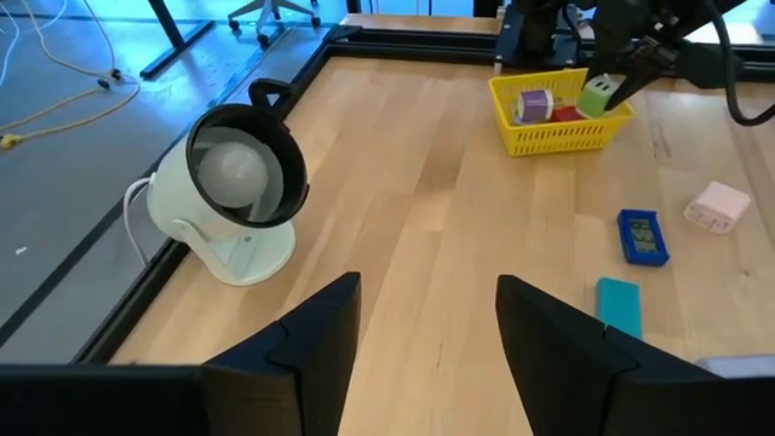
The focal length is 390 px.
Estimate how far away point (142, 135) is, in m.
2.144
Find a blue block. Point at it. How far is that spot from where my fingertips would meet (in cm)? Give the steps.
Where the fingertips would meet: pixel (427, 290), depth ≈ 11.0 cm
Blue block: pixel (618, 292), depth ≈ 36.5 cm
Forward = object depth − fingertip depth = 36.5 − 11.0 = 25.5 cm
Right of the fingertips ≈ 20.3 cm
Down from the fingertips ≈ 4.7 cm
Total distance = √(forward² + right² + down²) = √(25.5² + 20.3² + 4.7²) = 32.9 cm
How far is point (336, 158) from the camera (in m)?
0.548
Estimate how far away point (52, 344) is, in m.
1.358
